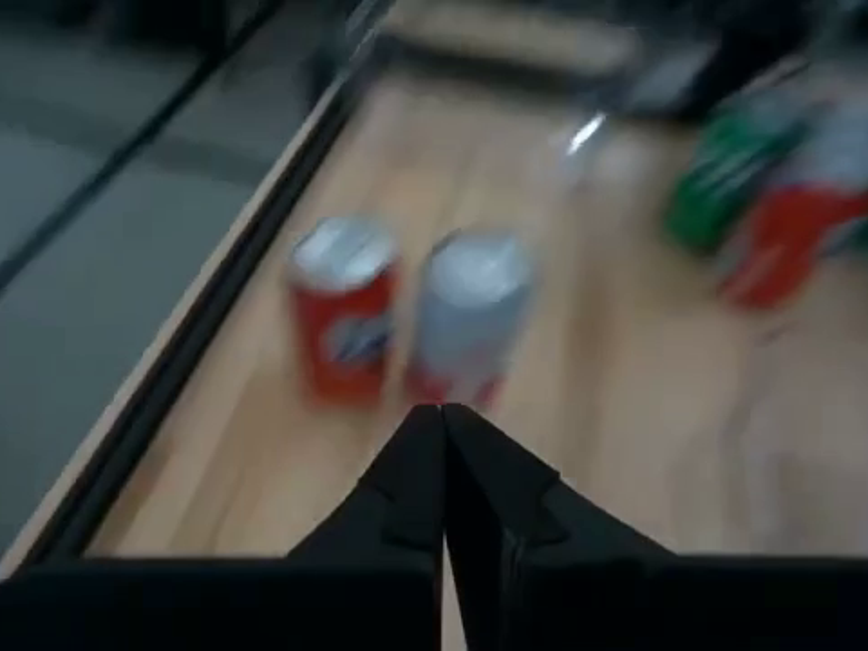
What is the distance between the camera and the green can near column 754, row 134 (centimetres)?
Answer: Depth: 41.3 cm.
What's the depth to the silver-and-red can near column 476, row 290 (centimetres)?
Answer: Close to 30.0 cm.
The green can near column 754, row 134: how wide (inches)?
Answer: roughly 2.1 in
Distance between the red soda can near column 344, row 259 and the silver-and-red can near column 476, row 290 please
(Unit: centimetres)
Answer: About 7.0 cm, straight-line.
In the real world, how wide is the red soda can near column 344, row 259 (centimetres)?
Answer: 5.3 cm
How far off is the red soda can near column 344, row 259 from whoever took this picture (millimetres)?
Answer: It's about 305 mm away.
